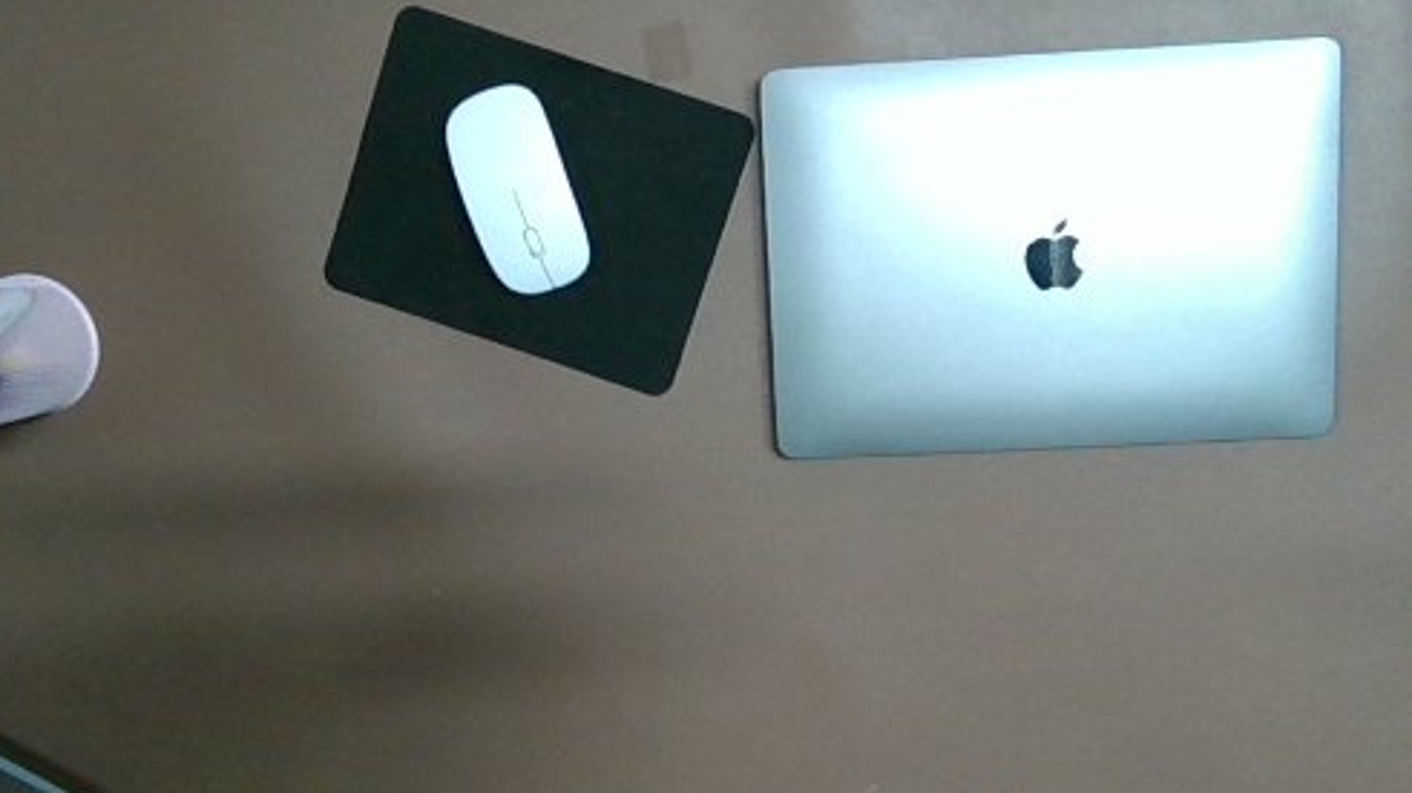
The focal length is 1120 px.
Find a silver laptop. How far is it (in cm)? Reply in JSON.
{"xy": [1039, 248], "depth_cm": 59.7}
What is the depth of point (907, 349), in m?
0.610
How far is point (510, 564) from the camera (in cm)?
64.7
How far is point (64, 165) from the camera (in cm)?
63.0
